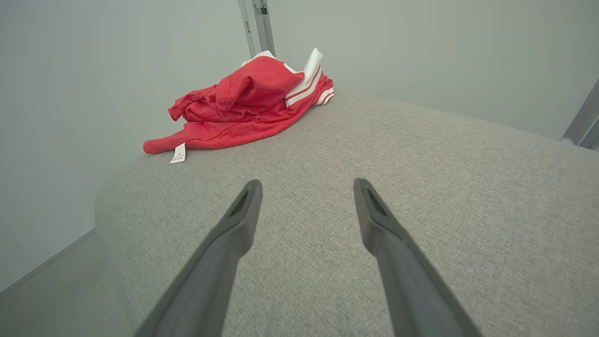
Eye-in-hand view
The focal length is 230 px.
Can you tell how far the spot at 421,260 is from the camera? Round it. Roughly 7 cm.
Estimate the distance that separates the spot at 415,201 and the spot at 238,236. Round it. Roughly 20 cm in a straight line.
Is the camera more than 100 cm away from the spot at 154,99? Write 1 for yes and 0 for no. 0
